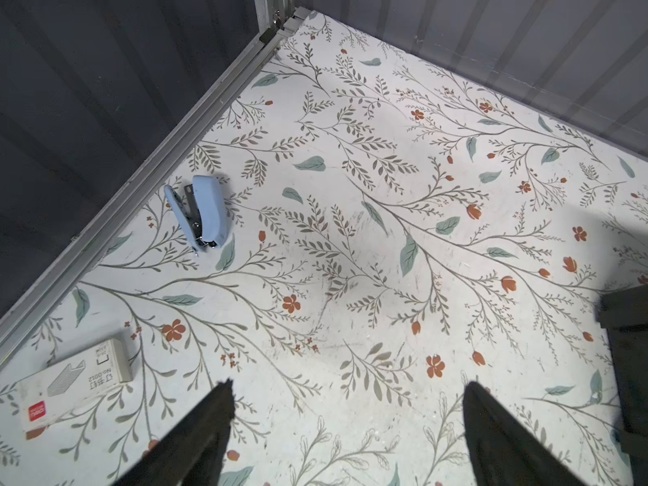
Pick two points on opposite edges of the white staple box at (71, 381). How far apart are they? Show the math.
Physical span ≈ 3.0 cm
Endpoints: (61, 360), (81, 402)
Span in pixels = √((81 − 61)² + (402 − 360)²) = 47 px
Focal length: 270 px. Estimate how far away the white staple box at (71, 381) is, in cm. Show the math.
Depth = focal length × physical span / span in pixels = 270 × 3.0 / 47 = 17.2 cm
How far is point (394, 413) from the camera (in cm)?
20.7
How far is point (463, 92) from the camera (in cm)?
34.4
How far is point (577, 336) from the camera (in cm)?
24.6
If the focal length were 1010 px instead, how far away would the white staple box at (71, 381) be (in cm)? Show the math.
Depth = focal length × physical span / span in pixels = 1010 × 3.0 / 47 = 64.5 cm
